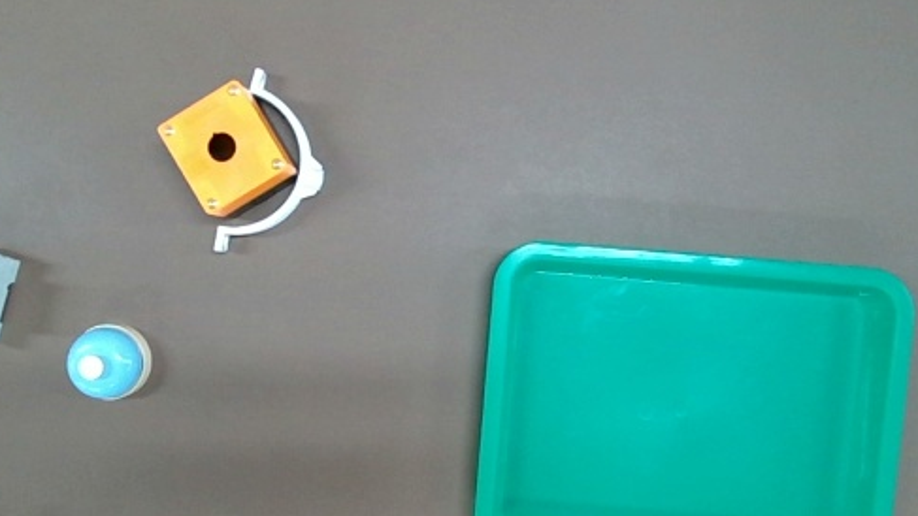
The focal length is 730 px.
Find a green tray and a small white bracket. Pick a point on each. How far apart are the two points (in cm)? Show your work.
Green tray: pixel (694, 409), depth ≈ 60.1 cm
Small white bracket: pixel (308, 181), depth ≈ 59.1 cm
Offset across the image ≈ 36.8 cm
Depth offset = 60.1 − 59.1 = 1.0 cm
Distance = √(offset across the image² + depth offset²) = √(36.8² + 1.0²) = 36.8 cm
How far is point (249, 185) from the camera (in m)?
0.544
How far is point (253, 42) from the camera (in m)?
0.599
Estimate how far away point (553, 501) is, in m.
0.610
